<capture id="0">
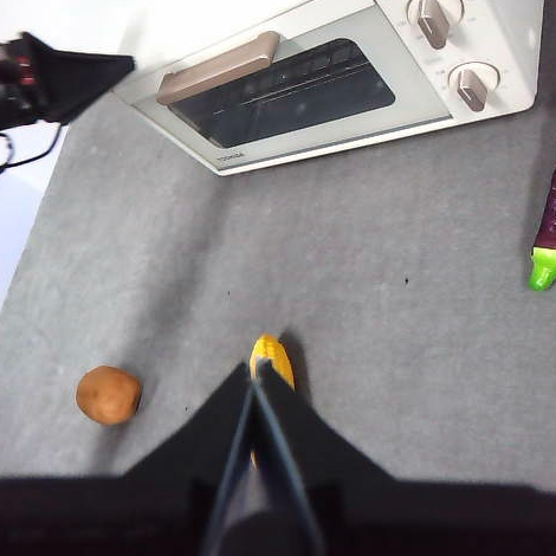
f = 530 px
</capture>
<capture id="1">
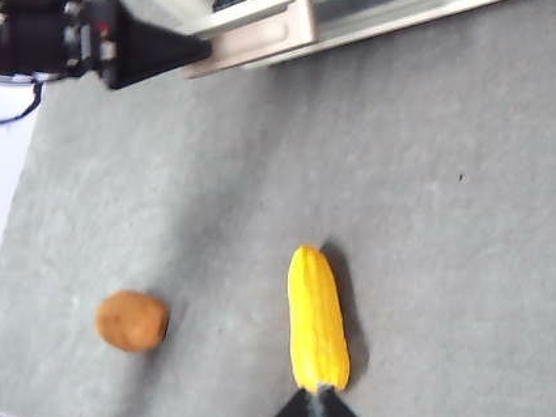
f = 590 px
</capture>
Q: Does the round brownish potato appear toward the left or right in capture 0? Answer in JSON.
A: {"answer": "left"}
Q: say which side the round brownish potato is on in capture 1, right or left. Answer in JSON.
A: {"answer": "left"}
